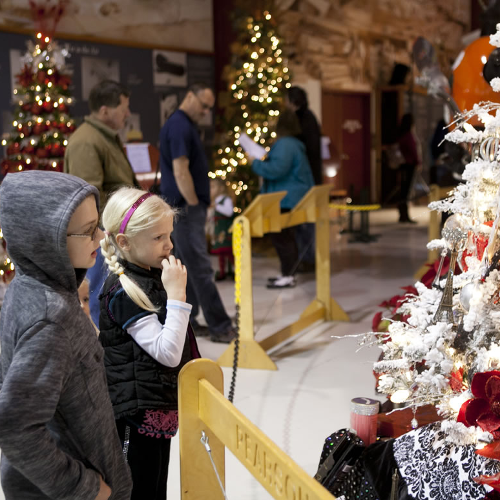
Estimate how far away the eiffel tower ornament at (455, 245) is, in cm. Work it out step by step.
Edges: (456, 215), (445, 322)
Real size ≈ 38.6 cm
Size in pixels = √((456 − 445)² + (322 − 215)²) = 108 px
Focal length ≈ 720 px
Depth = focal length × real size / size in pixels = 720 × 38.6 / 108 = 257.3 cm
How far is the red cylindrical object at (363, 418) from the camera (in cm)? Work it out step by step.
Edges: (369, 398), (365, 444)
Real size ≈ 16.8 cm
Size in pixels = √((369 − 365)² + (444 − 398)²) = 46 px
Depth = focal length × real size / size in pixels = 720 × 16.8 / 46 = 263.0 cm
